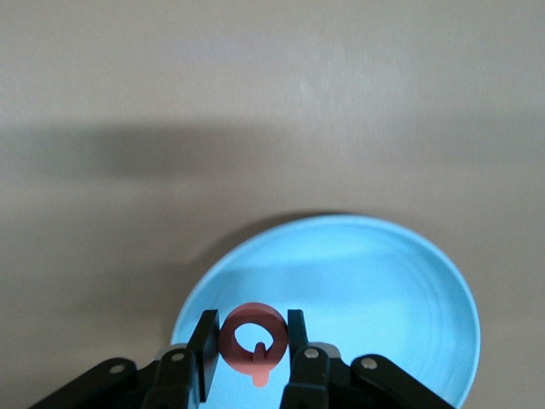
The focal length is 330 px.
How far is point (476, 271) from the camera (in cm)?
22.2
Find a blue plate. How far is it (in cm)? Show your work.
Location: (375, 290)
Edges: (213, 267), (479, 327)
Span in the image = sqrt((479 - 213)**2 + (327 - 267)**2) = 273 px
True span ~ 16.7 cm
Depth = focal length * true span / span in the image = 330 * 16.7 / 273 = 20.2 cm
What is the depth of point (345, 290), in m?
0.214
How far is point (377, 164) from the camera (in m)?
0.200
